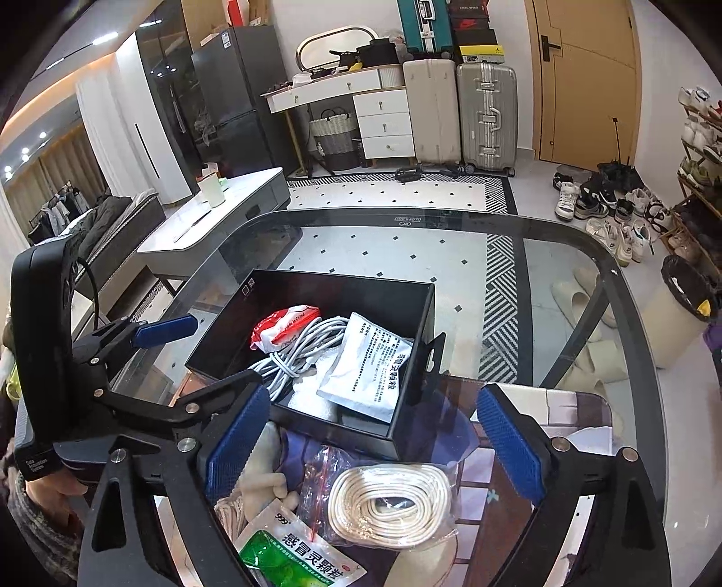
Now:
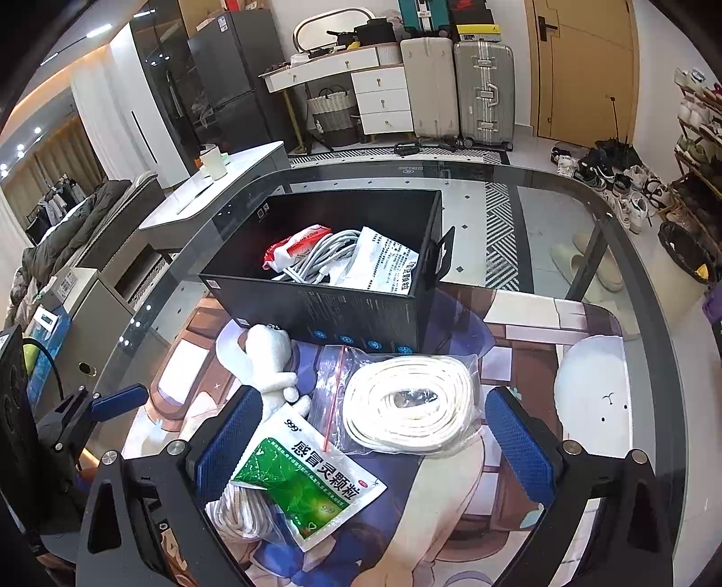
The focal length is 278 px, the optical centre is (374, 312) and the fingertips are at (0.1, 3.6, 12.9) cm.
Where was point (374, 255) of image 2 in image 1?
[362, 350]
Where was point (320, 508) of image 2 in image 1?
[308, 584]
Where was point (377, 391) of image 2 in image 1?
[359, 496]
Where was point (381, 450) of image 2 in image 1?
[362, 544]
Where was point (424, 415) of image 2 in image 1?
[402, 520]
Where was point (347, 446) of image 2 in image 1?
[332, 538]
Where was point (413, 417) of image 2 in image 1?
[392, 521]
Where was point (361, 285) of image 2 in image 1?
[346, 386]
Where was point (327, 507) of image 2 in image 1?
[314, 584]
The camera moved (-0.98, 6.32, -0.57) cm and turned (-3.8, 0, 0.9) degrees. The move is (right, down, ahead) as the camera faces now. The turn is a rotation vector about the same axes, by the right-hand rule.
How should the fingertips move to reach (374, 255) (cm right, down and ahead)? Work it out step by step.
Same point in image 1: (362, 350)
Lens distortion: small
With the camera's turn undone = (362, 350) rotated by (3.8, 0, -0.9) degrees = (363, 332)
Parallax in y = 332 − 255 = 77 px
Pixels from centre = 332 − 312 = 20 px
Depth = (focal length × move down − pixels from centre × move ahead) / parallax = (278 × 6.32 − 20 × (-0.57)) / 77 = (1756.96 − (-11.4)) / 77 = 1768.36 / 77 = 23.0 cm
Right of the camera = (x − centre x) × depth / focal length = (374 − 374) × 23.0 / 278 = 0.0 cm
Down from the camera = (y − centre y) × depth / focal length = (255 − 312) × 23.0 / 278 = -4.7 cm
From the fingertips = (right, down, depth) − fingertips = (0.0, -4.7, 23.0) − (0.1, 3.6, 12.9) = (-0.1, -8.3, 10.1) cm
Between the fingers? no
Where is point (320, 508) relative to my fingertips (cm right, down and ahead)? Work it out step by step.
Same point in image 1: (308, 584)
Lens distortion: too large to triangulate
Estimated depth ≈ 13.6 cm
Right of the camera ≈ -3.3 cm
Down from the camera ≈ 11.9 cm
From the fingertips = (right, down, depth) − fingertips = (-3.3, 11.9, 13.6) − (0.1, 3.6, 12.9) = (-3.4, 8.3, 0.7) cm
Between the fingers? no
